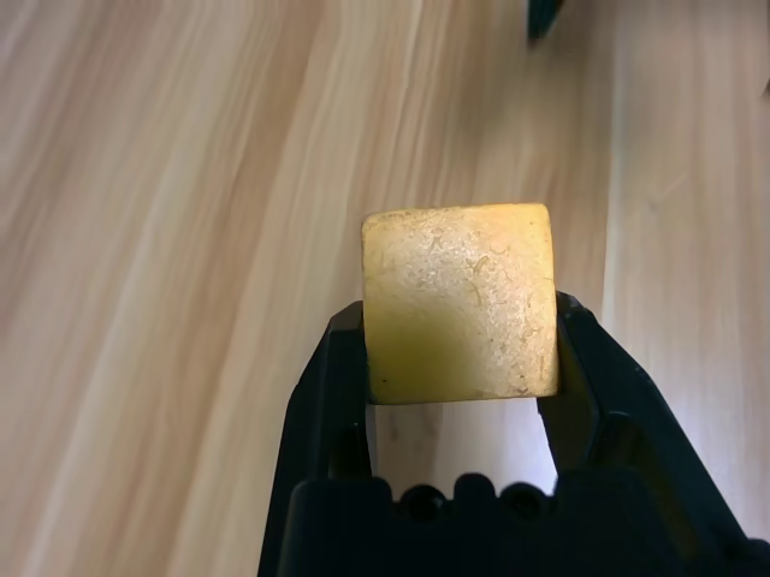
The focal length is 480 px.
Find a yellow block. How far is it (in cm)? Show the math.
Position in the image: (461, 293)
Opposite edges: (453, 208), (464, 399)
Apparent size = √((464 − 453)² + (399 − 208)²) = 191 px
True size ≈ 4.1 cm
Distance from the camera = focal length × true size ÷ apparent size = 480 × 4.1 ÷ 191 = 10.3 cm
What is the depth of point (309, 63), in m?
0.347
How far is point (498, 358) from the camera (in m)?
0.099
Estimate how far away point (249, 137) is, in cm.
33.7
